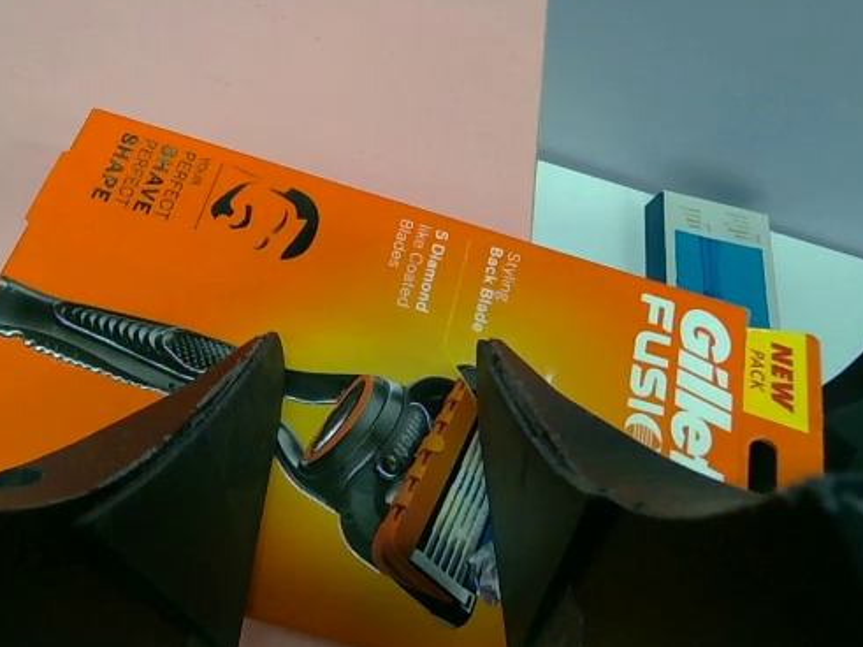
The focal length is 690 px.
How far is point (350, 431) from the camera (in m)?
0.148
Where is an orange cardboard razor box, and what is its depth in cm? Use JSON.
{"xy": [167, 248], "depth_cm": 15.5}
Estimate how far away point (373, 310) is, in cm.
16.0
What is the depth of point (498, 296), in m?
0.167
